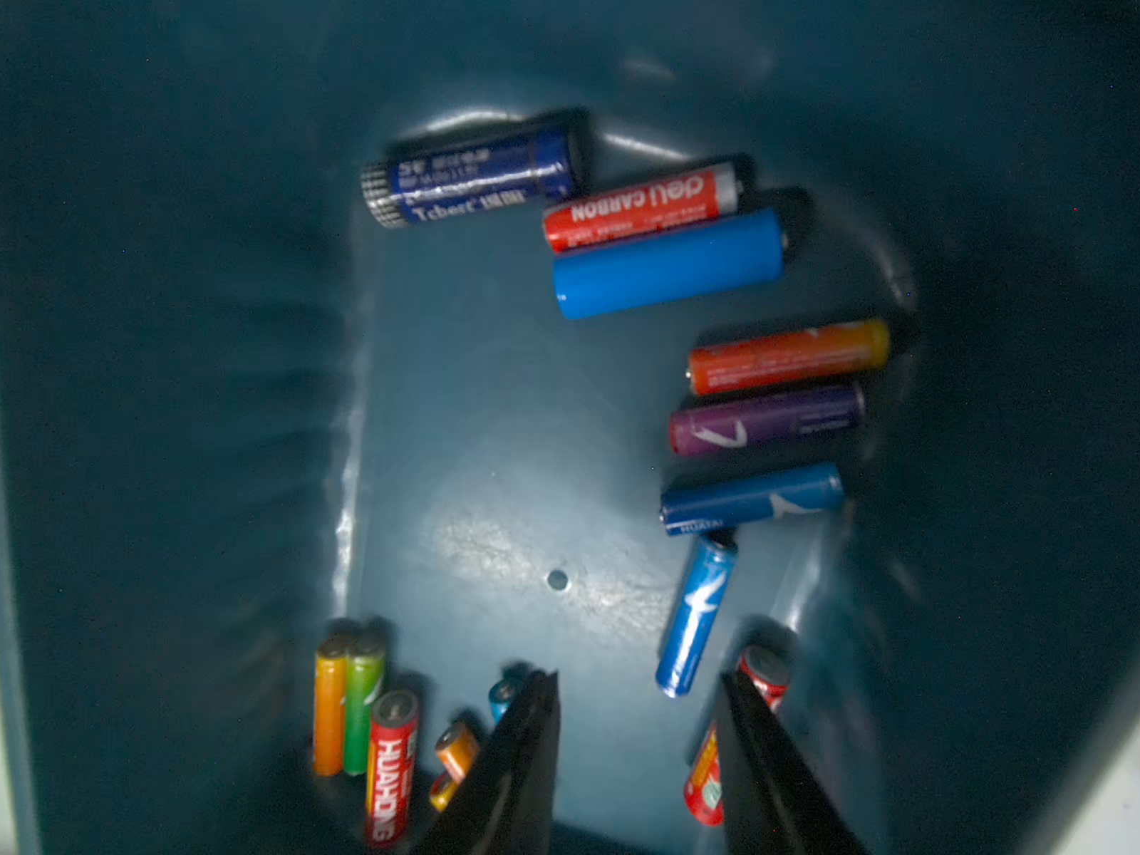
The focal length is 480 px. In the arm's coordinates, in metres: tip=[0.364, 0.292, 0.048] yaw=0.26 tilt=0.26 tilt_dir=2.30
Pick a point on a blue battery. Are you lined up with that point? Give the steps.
Blue battery: pixel (695, 613)
Going straight down, the gripper lands at: (645, 591)
Error right in the image ~ 0.013 m
Error up in the image ~ -0.001 m
Image right, in the arm's axes = (cos(yaw), sin(yaw)) = (cos(0.26), sin(0.26)) = (0.966, 0.257)
Image up, in the arm's axes = (-sin(yaw), cos(yaw)) = (-0.257, 0.966)
Move = error right * image right + error up * image up = 0.013 * (0.966, 0.257) + (-0.001) * (-0.257, 0.966) = (0.013, 0.002) m
Goal = tip + move = (0.364, 0.292) + (0.013, 0.002) = (0.377, 0.294) m
Distance to move = sqrt(0.013**2 + 0.002**2) = 0.013 m
Lined up (within 0.02 m)? 0.013 < 0.02, so yes
